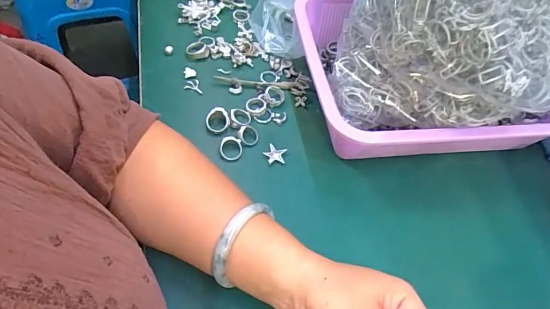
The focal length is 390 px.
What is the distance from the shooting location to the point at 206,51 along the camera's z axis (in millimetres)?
470

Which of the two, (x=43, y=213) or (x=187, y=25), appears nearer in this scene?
(x=43, y=213)

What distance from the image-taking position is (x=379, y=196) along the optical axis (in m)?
0.397

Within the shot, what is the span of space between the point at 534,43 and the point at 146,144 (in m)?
0.326

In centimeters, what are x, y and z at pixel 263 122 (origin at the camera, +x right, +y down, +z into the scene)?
(-1.2, -3.6, 43.7)

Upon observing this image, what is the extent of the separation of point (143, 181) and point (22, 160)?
4.01 inches

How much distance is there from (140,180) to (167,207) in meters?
0.029

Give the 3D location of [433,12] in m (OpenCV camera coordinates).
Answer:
(0.121, -0.109, 0.298)

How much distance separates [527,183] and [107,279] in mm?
447

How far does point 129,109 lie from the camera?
31.9cm

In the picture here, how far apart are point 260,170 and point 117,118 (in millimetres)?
161

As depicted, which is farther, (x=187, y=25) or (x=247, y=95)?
(x=187, y=25)

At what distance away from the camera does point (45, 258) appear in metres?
0.189

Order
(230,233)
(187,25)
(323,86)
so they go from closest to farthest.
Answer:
(230,233)
(323,86)
(187,25)

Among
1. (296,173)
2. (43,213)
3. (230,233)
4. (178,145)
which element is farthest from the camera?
(296,173)

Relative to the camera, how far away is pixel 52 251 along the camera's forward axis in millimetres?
195

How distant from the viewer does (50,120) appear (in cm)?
24.2

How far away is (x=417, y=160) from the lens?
1.447 feet

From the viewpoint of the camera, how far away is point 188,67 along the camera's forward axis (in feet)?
1.517

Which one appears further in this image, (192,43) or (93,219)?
(192,43)

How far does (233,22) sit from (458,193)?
0.347 meters

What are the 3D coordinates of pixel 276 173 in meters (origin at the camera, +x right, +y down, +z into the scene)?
(0.001, 0.020, 0.403)

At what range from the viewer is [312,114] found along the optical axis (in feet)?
1.495
